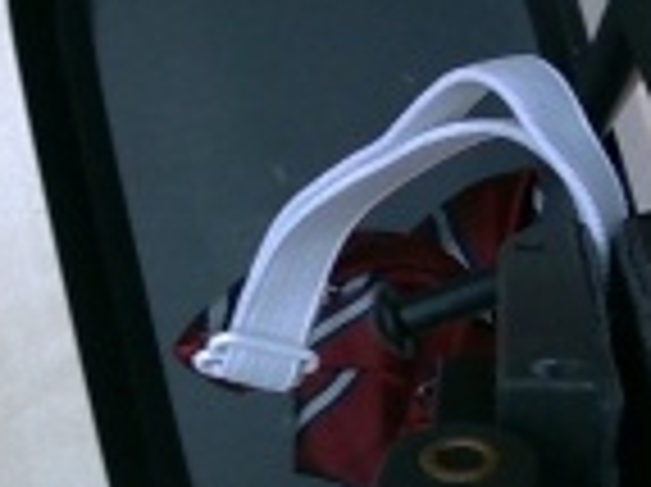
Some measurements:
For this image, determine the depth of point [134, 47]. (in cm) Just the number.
31.2
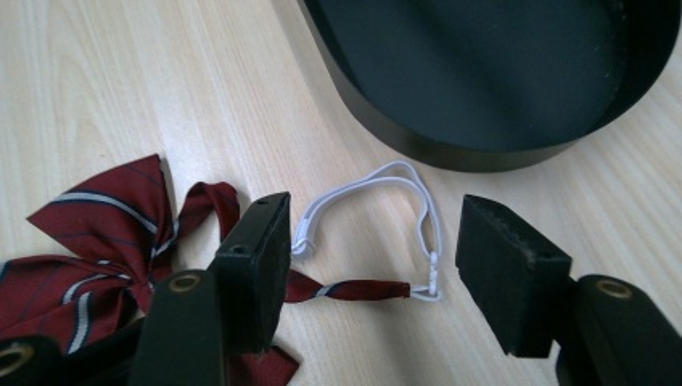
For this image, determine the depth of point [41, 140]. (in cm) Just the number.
18.2
